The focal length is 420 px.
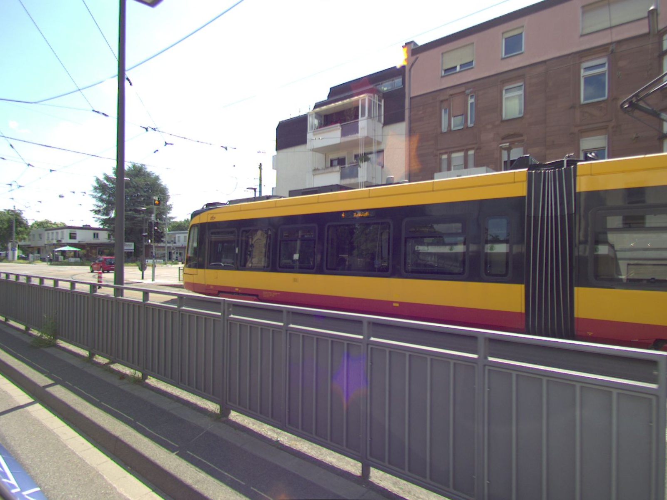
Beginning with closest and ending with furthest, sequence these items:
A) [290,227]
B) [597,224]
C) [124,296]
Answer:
[597,224], [290,227], [124,296]

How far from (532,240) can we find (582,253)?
0.84 metres

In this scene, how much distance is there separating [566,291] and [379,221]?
410 cm

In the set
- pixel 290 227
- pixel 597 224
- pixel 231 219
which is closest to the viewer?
pixel 597 224

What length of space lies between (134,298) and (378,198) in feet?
35.3

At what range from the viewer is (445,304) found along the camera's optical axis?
864 centimetres

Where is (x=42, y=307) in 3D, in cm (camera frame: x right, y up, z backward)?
(-450, -86, -635)

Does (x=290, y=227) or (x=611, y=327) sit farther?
(x=290, y=227)

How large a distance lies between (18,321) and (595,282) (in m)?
9.82

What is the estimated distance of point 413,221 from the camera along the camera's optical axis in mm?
9203

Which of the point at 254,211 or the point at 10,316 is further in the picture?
the point at 254,211

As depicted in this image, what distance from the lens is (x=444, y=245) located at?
10999 mm

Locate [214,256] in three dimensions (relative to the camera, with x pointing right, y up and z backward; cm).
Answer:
(-419, -23, -1457)

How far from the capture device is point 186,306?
13.1m

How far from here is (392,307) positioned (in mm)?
9468

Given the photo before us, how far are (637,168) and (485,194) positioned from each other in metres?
2.40

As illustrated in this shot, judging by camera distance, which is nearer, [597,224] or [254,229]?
[597,224]

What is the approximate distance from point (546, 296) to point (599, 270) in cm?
97

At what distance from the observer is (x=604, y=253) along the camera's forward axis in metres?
6.95

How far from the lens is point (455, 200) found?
8.57m

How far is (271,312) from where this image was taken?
12.1m

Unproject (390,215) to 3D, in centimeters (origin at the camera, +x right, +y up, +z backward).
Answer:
(130, 78, -957)

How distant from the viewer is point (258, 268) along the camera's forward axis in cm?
1241
